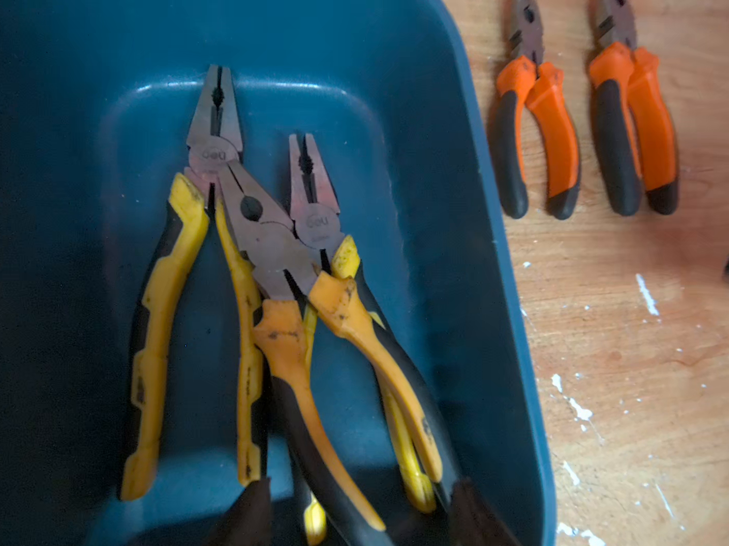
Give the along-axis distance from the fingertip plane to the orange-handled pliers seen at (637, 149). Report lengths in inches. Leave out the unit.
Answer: 7.3
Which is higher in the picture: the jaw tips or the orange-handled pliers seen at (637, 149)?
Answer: the orange-handled pliers seen at (637, 149)
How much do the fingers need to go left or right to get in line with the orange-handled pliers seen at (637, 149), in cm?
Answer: right: 18.8
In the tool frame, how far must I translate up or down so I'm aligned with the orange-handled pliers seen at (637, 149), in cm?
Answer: up: 6.8
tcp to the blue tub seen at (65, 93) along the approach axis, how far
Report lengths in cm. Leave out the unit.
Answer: 9.0
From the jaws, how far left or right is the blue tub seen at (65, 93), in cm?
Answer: left: 11.1
